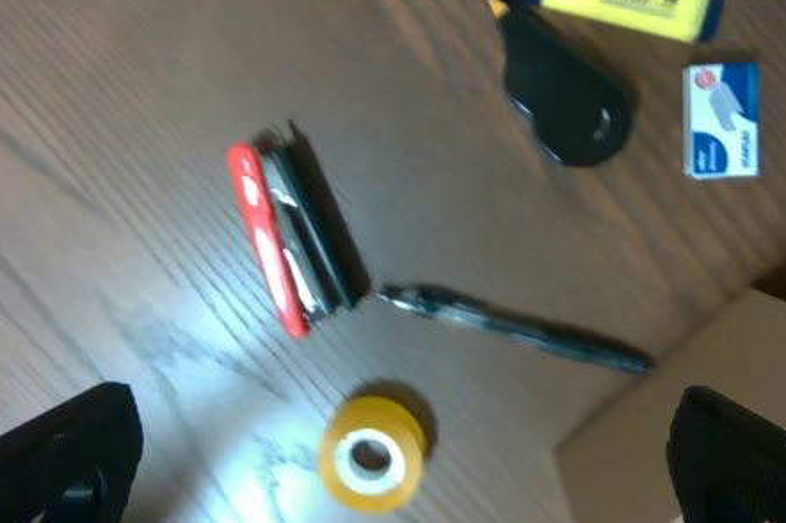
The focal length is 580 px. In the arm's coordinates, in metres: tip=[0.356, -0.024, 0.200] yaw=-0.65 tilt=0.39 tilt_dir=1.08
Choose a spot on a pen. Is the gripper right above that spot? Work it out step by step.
Pen: pixel (427, 301)
Spot straight below the gripper: (424, 247)
Offset right in the picture ≈ 0.002 m
Offset up in the picture ≈ -0.027 m
Picture right, in the arm's axes = (cos(yaw), sin(yaw)) = (cos(-0.65), sin(-0.65)) = (0.796, -0.605)
Picture up, in the arm's axes = (-sin(yaw), cos(yaw)) = (0.605, 0.796)
Move = offset right · picture right + offset up · picture up = 0.002 · (0.796, -0.605) + (-0.027) · (0.605, 0.796) = (-0.015, -0.023) m
Target = tip + move = (0.356, -0.024) + (-0.015, -0.023) = (0.341, -0.047) m
Distance to move = √((-0.015)² + (-0.023)²) = 0.027 m
Lined up (within 0.02 m)? 0.027 ≥ 0.02, so no
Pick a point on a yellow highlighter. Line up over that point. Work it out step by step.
Yellow highlighter: pixel (641, 0)
Spot straight below the gripper: (424, 247)
Offset right in the picture ≈ 0.101 m
Offset up in the picture ≈ 0.120 m
Picture right, in the arm's axes = (cos(yaw), sin(yaw)) = (cos(-0.65), sin(-0.65)) = (0.796, -0.605)
Picture up, in the arm's axes = (-sin(yaw), cos(yaw)) = (0.605, 0.796)
Move = offset right · picture right + offset up · picture up = 0.101 · (0.796, -0.605) + 0.120 · (0.605, 0.796) = (0.153, 0.034) m
Target = tip + move = (0.356, -0.024) + (0.153, 0.034) = (0.509, 0.010) m
Distance to move = √(0.153² + 0.034²) = 0.157 m
Lined up before the move (within 0.02 m)? 0.157 ≥ 0.02, so no
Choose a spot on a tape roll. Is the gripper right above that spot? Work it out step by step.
Tape roll: pixel (372, 445)
Spot straight below the gripper: (424, 247)
Offset right in the picture ≈ -0.027 m
Offset up in the picture ≈ -0.110 m
Picture right, in the arm's axes = (cos(yaw), sin(yaw)) = (cos(-0.65), sin(-0.65)) = (0.796, -0.605)
Picture up, in the arm's axes = (-sin(yaw), cos(yaw)) = (0.605, 0.796)
Move = offset right · picture right + offset up · picture up = -0.027 · (0.796, -0.605) + (-0.110) · (0.605, 0.796) = (-0.088, -0.071) m
Target = tip + move = (0.356, -0.024) + (-0.088, -0.071) = (0.268, -0.095) m
Distance to move = √((-0.088)² + (-0.071)²) = 0.113 m
Lined up (within 0.02 m)? 0.113 ≥ 0.02, so no
